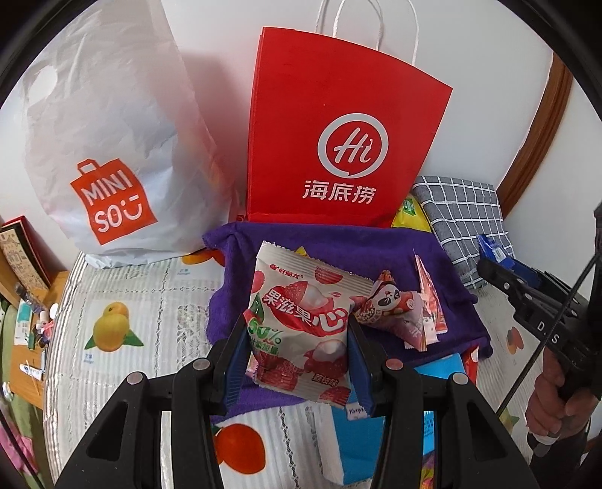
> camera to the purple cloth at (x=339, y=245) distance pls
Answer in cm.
32.3 centimetres
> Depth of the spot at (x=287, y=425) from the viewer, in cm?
17.5 centimetres
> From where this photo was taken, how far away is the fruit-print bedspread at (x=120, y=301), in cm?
22.0 centimetres
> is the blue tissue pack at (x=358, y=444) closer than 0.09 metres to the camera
No
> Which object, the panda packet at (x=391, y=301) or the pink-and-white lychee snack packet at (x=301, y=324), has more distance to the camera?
The panda packet
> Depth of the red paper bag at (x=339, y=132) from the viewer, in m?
0.211 metres
